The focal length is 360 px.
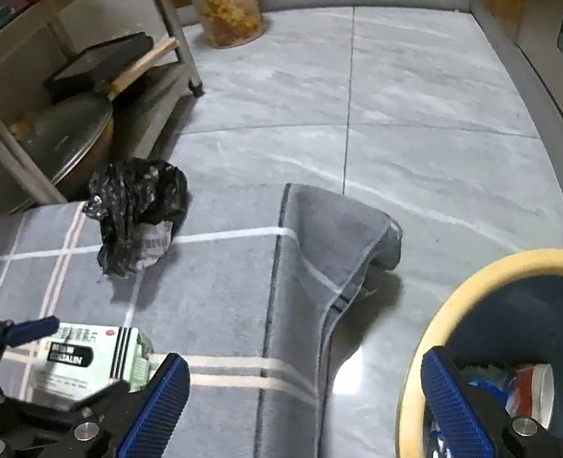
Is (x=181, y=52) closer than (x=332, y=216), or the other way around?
(x=332, y=216)

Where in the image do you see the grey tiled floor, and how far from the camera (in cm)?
(365, 110), 76.8 cm

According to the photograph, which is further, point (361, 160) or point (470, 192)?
point (361, 160)

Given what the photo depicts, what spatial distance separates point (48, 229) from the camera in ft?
1.32

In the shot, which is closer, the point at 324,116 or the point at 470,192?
the point at 470,192

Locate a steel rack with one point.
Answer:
[14, 69]

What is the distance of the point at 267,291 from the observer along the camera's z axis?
290mm

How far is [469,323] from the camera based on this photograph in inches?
9.60

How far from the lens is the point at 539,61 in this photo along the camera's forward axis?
59.1 cm

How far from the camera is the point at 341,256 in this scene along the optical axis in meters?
0.38

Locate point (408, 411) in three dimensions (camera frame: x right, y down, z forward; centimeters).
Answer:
(7.6, 11.0, 18.7)

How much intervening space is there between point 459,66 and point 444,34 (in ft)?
0.74

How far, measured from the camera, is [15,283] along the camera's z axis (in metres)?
0.36

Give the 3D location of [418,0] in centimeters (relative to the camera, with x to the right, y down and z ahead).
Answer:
(48.4, -86.4, 106.9)

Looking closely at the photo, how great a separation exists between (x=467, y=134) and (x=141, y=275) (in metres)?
0.68

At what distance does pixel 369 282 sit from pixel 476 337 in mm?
170

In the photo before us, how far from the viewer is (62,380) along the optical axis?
259 millimetres

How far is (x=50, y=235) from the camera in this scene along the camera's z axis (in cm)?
39.5

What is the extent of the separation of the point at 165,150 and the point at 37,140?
1.073 feet
